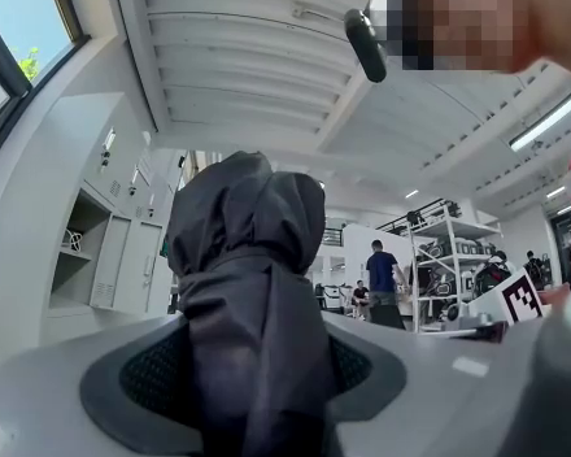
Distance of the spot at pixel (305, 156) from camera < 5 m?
Yep
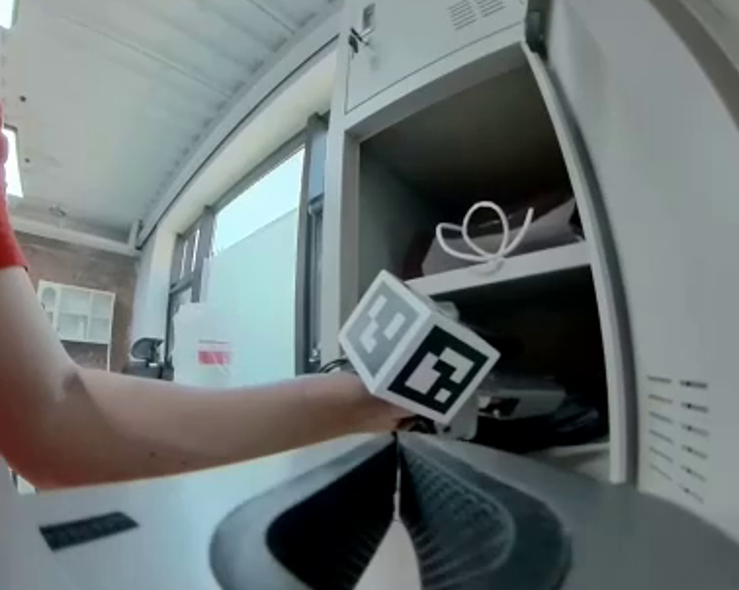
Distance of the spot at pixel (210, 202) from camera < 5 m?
Yep
